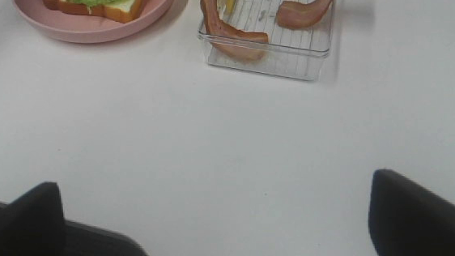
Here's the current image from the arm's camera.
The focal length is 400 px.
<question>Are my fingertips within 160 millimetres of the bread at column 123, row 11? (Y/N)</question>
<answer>N</answer>
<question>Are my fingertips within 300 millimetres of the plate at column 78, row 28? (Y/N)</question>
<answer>N</answer>
